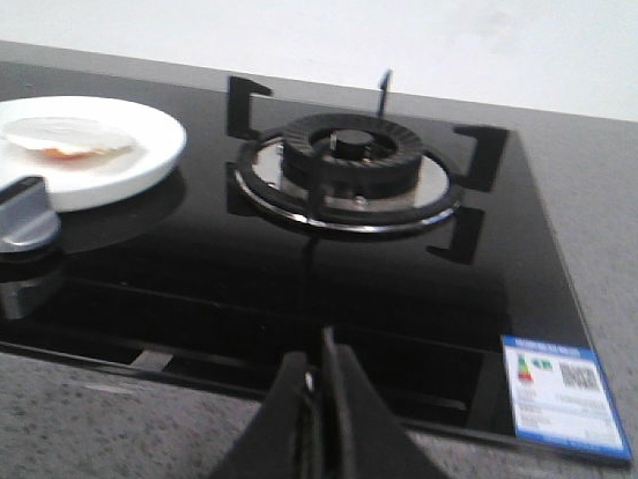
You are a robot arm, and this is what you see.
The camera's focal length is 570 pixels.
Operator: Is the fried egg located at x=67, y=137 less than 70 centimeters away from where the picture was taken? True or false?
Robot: True.
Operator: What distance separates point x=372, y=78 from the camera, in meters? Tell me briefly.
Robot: Point x=372, y=78 appears at a camera distance of 0.693 meters.
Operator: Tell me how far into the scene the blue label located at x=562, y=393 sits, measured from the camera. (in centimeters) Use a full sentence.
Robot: The blue label located at x=562, y=393 is at a depth of 26.6 centimeters.
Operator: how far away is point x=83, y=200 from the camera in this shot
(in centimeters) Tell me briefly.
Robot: The camera is separated from point x=83, y=200 by 35.9 centimeters.
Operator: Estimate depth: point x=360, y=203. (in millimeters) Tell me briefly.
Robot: The distance from the camera to point x=360, y=203 is 395 millimeters.
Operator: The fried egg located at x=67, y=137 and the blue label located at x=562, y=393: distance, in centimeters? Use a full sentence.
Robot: The distance of the fried egg located at x=67, y=137 from the blue label located at x=562, y=393 is about 35.8 centimeters.
